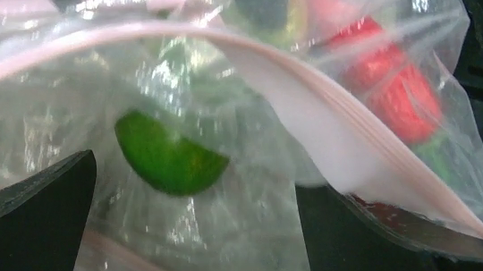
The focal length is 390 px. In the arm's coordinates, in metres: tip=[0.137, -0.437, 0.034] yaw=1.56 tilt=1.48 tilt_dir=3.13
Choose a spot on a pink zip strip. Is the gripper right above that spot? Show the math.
Pink zip strip: at (279, 79)
Spot straight below the gripper: (194, 162)
Offset right in the image ≈ 0.021 m
Offset up in the image ≈ -0.007 m (measured parallel to the ground, though from here the point appears above the landing spot)
Image right, in the arm's axes = (cos(yaw), sin(yaw)) = (cos(1.56), sin(1.56)) = (0.011, 1.000)
Image up, in the arm's axes = (-sin(yaw), cos(yaw)) = (-1.000, 0.011)
Move = offset right × image right + offset up × image up = 0.021 × (0.011, 1.000) + (-0.007) × (-1.000, 0.011) = (0.007, 0.021) m
New position = tip + move = (0.137, -0.437) + (0.007, 0.021) = (0.144, -0.416) m
Distance to move = √(0.007² + 0.021²) = 0.022 m
Lined up (within 0.02 m)? 0.022 ≥ 0.02, so no
